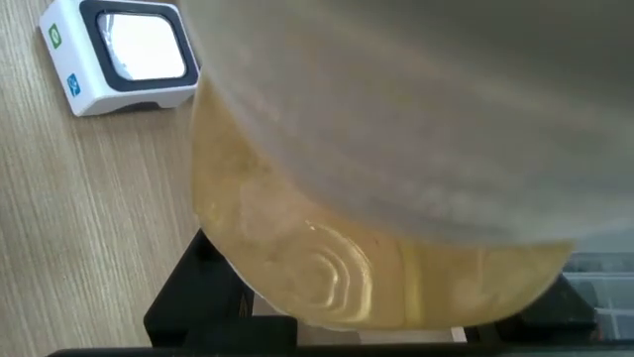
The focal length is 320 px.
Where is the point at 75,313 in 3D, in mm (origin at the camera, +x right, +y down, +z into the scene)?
(-215, 122, 287)

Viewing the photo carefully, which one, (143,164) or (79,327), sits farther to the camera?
(143,164)

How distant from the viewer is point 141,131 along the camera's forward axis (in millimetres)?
361

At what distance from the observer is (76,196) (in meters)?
0.303

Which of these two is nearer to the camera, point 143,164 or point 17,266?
point 17,266

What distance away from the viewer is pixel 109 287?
0.310m

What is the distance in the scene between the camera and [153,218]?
1.163 feet

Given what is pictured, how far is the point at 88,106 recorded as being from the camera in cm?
29.5

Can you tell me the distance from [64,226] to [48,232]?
0.013 m

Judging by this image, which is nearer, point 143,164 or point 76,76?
point 76,76

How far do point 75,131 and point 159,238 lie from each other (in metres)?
0.135

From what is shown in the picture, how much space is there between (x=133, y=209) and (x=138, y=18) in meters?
0.193

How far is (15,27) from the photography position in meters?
0.289

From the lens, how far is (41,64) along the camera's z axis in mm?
298

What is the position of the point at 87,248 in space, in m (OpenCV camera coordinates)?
(-0.215, 0.067, 0.302)

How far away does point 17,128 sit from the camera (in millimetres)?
277

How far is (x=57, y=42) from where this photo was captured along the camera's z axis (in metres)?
0.291

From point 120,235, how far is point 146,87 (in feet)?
0.493

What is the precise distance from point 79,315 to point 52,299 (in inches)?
1.07

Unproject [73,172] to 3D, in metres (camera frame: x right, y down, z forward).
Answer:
(-0.230, -0.005, 0.304)

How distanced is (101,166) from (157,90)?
0.095 m
